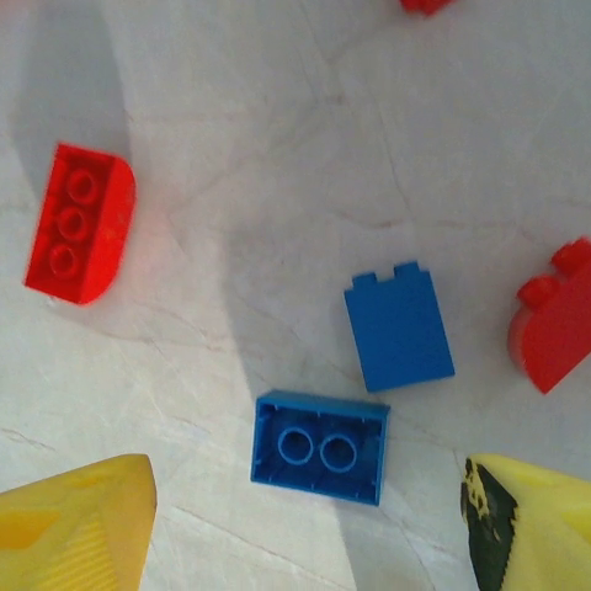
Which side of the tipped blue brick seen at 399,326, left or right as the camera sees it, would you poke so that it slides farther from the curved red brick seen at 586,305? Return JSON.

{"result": "right"}

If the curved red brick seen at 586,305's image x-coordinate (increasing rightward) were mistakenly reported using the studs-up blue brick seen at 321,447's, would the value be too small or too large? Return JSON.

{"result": "too small"}

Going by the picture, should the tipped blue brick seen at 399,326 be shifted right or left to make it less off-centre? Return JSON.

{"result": "left"}

